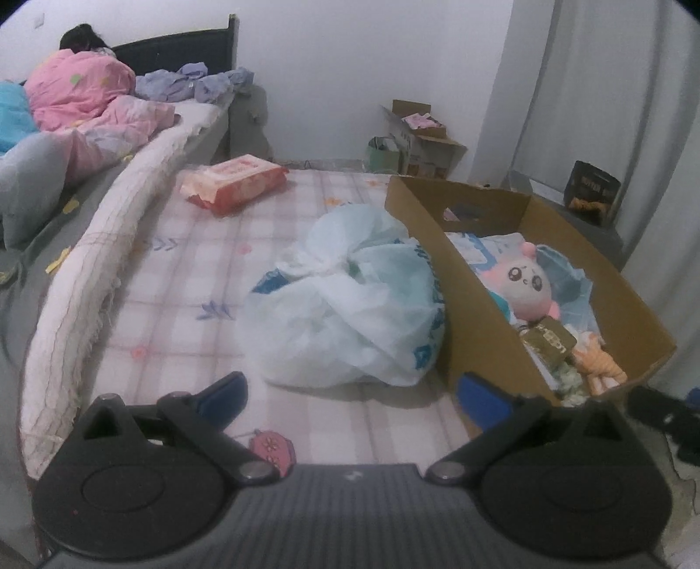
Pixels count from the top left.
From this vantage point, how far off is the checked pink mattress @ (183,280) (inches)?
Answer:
About 15.2 inches
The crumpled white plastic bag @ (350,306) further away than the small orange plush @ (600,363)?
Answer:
No
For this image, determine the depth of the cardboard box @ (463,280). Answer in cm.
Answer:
About 29.0 centimetres
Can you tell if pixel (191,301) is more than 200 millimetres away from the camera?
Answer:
Yes
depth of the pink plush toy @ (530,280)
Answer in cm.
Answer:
About 37.3 centimetres
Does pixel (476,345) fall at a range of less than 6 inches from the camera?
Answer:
No
